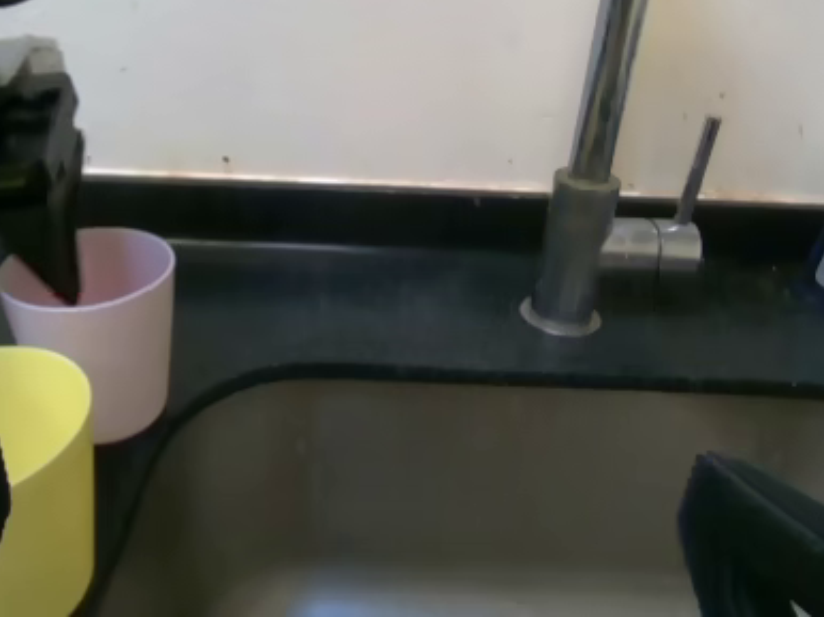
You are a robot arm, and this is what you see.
Prompt: How far forward must the end effector still travel before its fingertips come level with the yellow cup near x=52, y=515?
Options: 3 inches | 1 inch
Response: 3 inches

Prompt: How far forward must the end effector still travel before its fingertips come level with the pink cup near x=105, y=357?
Options: 6 inches | 13 inches | 3 inches
Response: 6 inches

Prompt: How far forward must the end effector still travel before its fingertips come level with the faucet near x=609, y=84?
Options: 7 inches | 18 inches | 28 inches | 11 inches
Response: 11 inches

Prompt: gripper has to go left to reach the faucet near x=609, y=84?
Options: No | Yes
Response: No

Prompt: Give me the in-plane correction for aiming the gripper at the yellow cup near x=52, y=515.
Options: left by 4 inches and down by 4 inches | right by 4 inches and up by 4 inches | left by 4 inches and up by 4 inches | right by 4 inches and down by 4 inches
Response: left by 4 inches and down by 4 inches

Prompt: Determine the left-right offset of the pink cup near x=105, y=357 from the fingertips.
Options: right by 4 inches | left by 4 inches
Response: left by 4 inches

